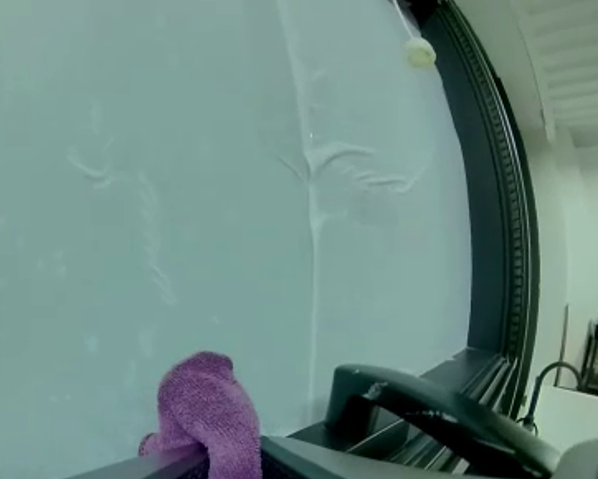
Along the camera's viewing axis, the purple cloth seen at (x=208, y=436) is 7.0 cm out.
The surface at (x=341, y=126) has a depth from the camera of 20.1 cm.
In camera coordinates, the surface at (x=407, y=111) has a depth of 29.4 cm.
As far as I can tell, the surface at (x=45, y=428) is 4.8 cm from the camera.
The estimated depth of the surface at (x=76, y=93) from the camera is 8.4 cm.
